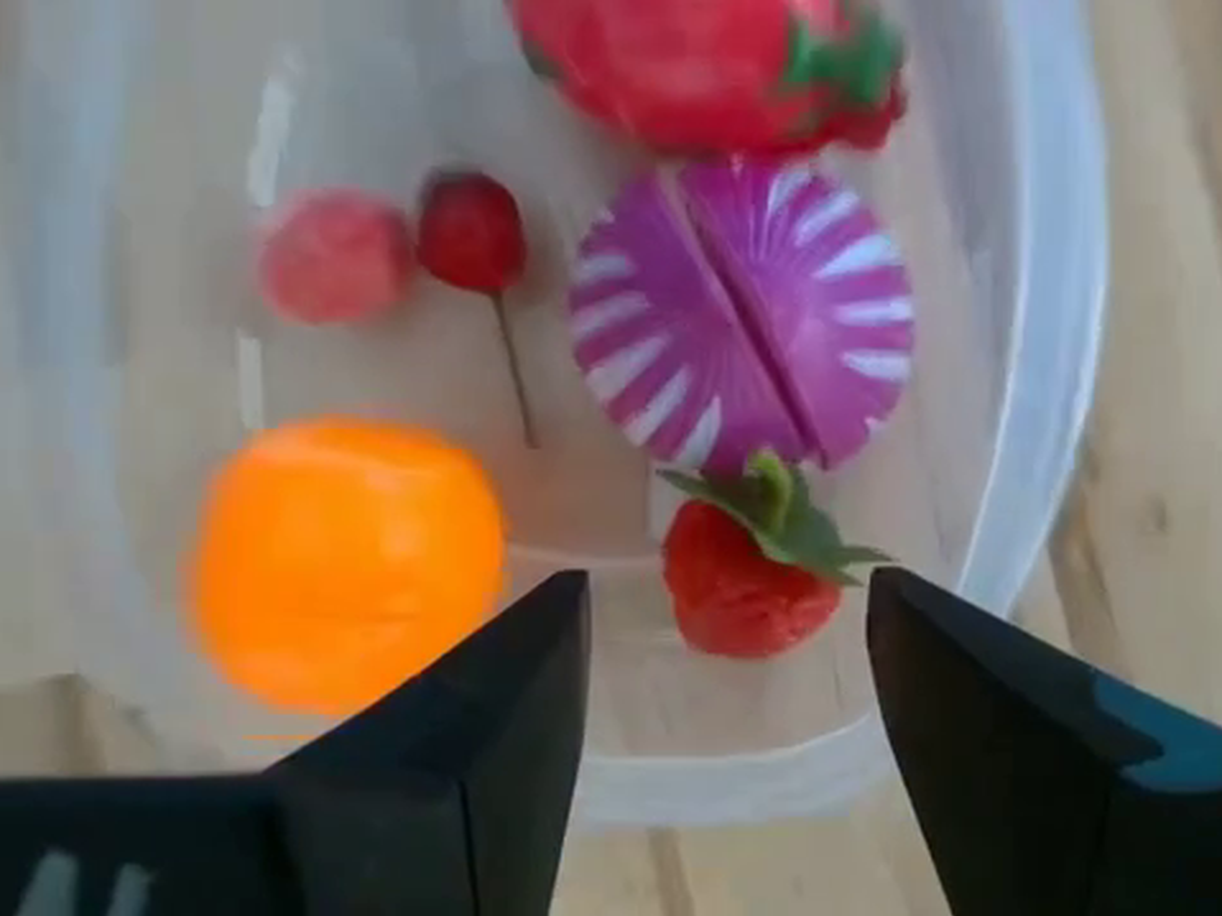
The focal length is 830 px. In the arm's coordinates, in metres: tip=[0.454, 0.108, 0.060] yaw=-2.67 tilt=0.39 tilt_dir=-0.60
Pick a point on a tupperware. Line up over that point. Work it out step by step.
Tupperware: at (70, 361)
Where the gripper would land: (759, 575)
Gap right in the picture ≈ -0.160 m
Gap up in the picture ≈ 0.041 m
Picture right, in the arm's axes = (cos(yaw), sin(yaw)) = (cos(-2.67), sin(-2.67)) = (-0.891, -0.454)
Picture up, in the arm's axes = (-sin(yaw), cos(yaw)) = (0.454, -0.891)
Move = gap right × picture right + gap up × picture up = -0.160 × (-0.891, -0.454) + 0.041 × (0.454, -0.891) = (0.161, 0.036) m
Target = tip + move = (0.454, 0.108) + (0.161, 0.036) = (0.615, 0.144) m
Distance to move = √(0.161² + 0.036²) = 0.165 m
Lined up already (within 0.02 m)? 0.165 ≥ 0.02, so no
